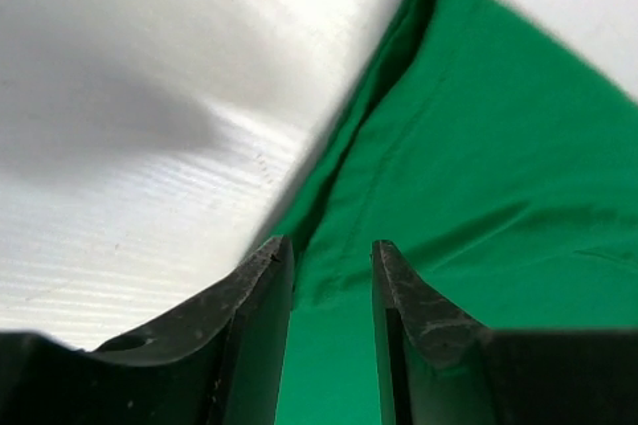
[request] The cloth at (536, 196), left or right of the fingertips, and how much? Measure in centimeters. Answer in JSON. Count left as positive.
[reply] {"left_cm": -10.1}
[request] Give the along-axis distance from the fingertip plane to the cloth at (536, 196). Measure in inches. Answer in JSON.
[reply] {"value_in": 3.4}
